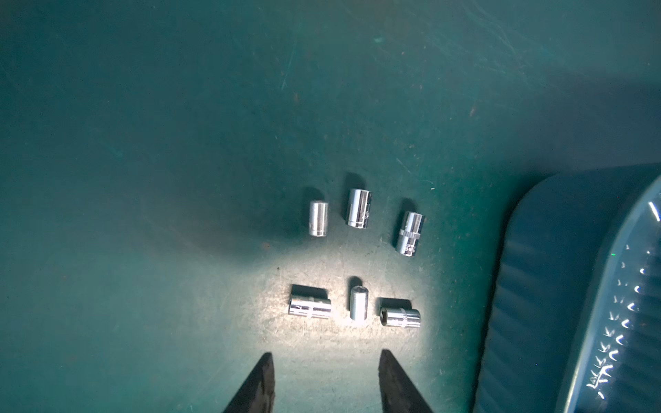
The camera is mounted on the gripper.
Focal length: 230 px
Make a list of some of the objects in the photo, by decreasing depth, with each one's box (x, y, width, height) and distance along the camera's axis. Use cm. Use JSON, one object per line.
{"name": "silver metal cylinder", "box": [380, 307, 41, 21], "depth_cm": 15.2}
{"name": "silver metal cylinder", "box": [350, 286, 18, 36], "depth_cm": 14.5}
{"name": "silver metal cylinder", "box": [396, 211, 28, 46], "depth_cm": 14.1}
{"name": "silver metal cylinder", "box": [288, 295, 43, 24], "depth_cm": 14.0}
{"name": "silver metal cylinder", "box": [347, 189, 24, 40], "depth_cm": 13.1}
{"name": "silver metal cylinder", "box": [309, 201, 19, 36], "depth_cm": 13.0}

